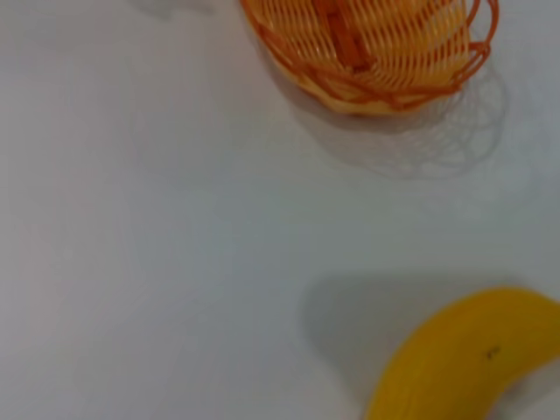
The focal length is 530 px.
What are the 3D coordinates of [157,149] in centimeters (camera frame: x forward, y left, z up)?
(26.2, 6.3, 3.0)

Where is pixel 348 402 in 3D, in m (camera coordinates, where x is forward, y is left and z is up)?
(0.214, -0.025, -0.077)

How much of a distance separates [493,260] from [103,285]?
0.575ft

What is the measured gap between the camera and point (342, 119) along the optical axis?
0.905 ft

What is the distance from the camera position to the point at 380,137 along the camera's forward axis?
0.271 m

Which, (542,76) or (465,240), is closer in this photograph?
(465,240)

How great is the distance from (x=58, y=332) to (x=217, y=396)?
0.232ft

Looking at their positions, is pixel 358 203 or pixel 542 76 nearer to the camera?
pixel 358 203

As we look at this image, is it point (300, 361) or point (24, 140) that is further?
point (24, 140)

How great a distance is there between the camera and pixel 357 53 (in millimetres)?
296

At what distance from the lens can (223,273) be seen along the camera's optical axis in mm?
235

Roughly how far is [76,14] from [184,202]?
13.6cm

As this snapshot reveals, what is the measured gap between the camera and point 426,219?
25.2 cm

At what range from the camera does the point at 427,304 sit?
9.22 inches

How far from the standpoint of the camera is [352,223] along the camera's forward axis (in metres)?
0.249

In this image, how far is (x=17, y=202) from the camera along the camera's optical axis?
244mm

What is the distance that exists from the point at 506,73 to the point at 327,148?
0.115 meters

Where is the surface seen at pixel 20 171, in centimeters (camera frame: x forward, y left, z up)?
(25.2, 12.5, 1.9)

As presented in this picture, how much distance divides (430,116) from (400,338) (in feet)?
0.392

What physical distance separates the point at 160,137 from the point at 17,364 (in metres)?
0.119

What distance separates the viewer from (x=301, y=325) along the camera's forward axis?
0.226 m
